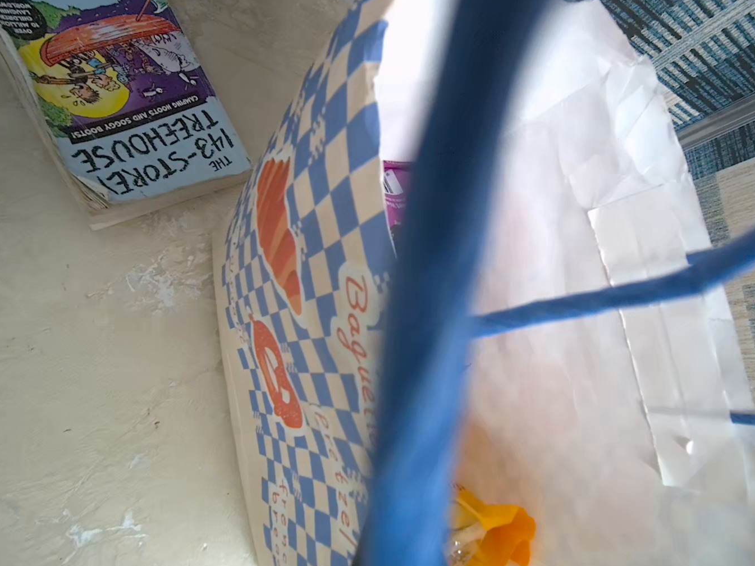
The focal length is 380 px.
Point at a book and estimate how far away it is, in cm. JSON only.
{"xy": [88, 39], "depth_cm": 28.3}
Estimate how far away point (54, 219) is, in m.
0.274
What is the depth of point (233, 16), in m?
0.379
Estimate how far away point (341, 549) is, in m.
0.151
